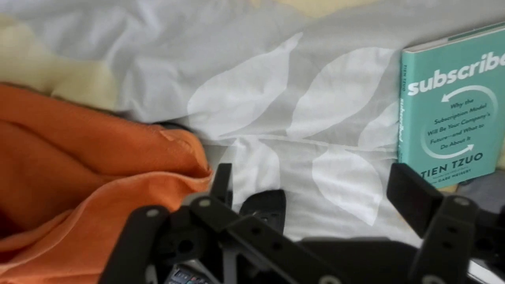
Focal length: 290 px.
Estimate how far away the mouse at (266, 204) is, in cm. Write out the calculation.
Real size ≈ 5.6 cm
Edge pixels: (249, 196), (285, 213)
Size in pixels = √((285 − 249)² + (213 − 196)²) = 40 px
Distance from the camera = focal length × real size ÷ size in pixels = 290 × 5.6 ÷ 40 = 40.6 cm
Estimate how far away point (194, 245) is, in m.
0.116
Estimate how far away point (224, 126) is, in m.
0.350
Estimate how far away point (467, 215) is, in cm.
10.6
